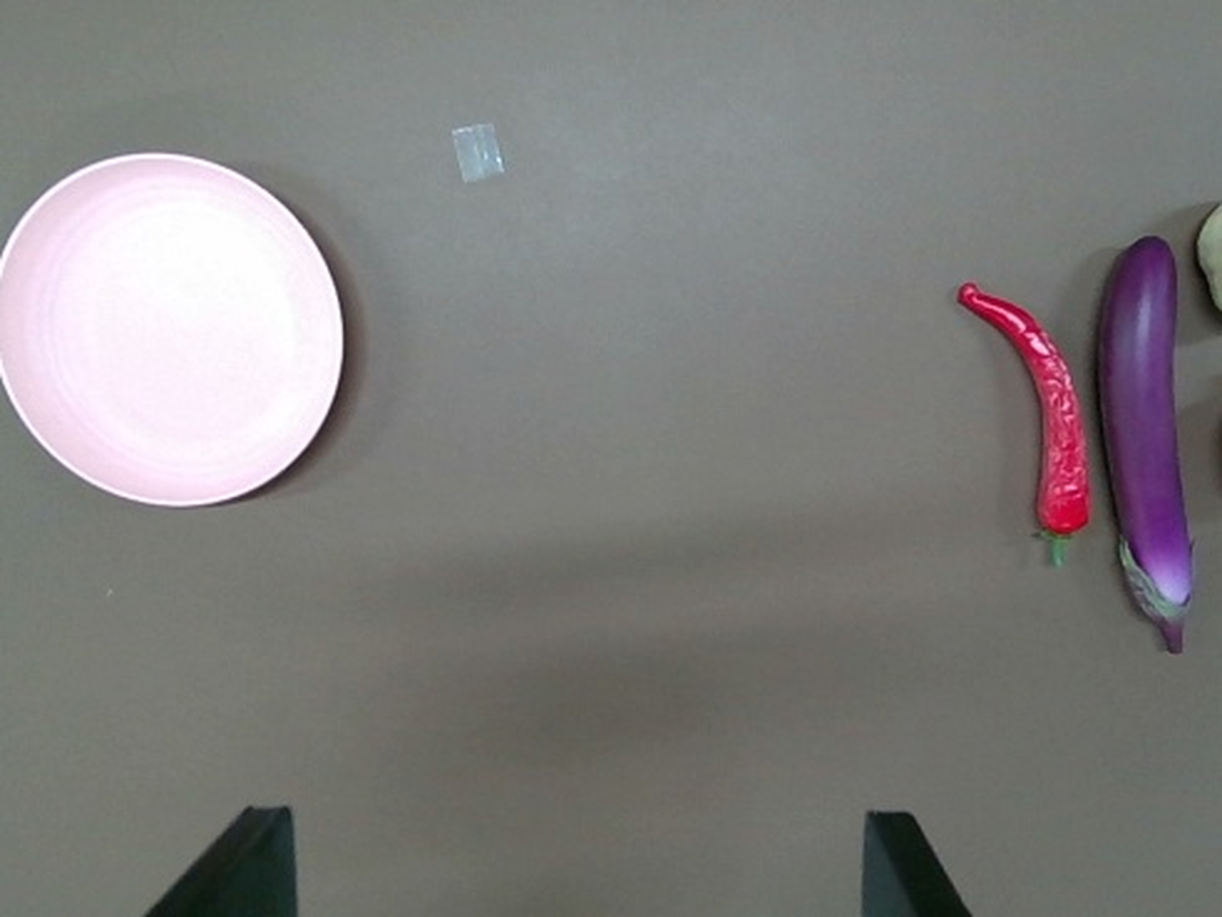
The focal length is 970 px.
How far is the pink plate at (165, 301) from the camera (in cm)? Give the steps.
True size ≈ 20.0 cm
Edges: (40, 201), (294, 456)
Apparent size = √((294 − 40)² + (456 − 201)²) = 360 px
Distance = focal length × true size / apparent size = 970 × 20.0 / 360 = 53.9 cm
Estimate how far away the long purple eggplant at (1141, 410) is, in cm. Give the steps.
True size ≈ 22.2 cm
Edges: (1133, 245), (1153, 620)
Apparent size = √((1153 − 1133)² + (620 − 245)²) = 376 px
Distance = focal length × true size / apparent size = 970 × 22.2 / 376 = 57.3 cm
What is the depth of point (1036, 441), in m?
0.58
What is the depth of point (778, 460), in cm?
58.1
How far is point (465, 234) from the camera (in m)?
0.56
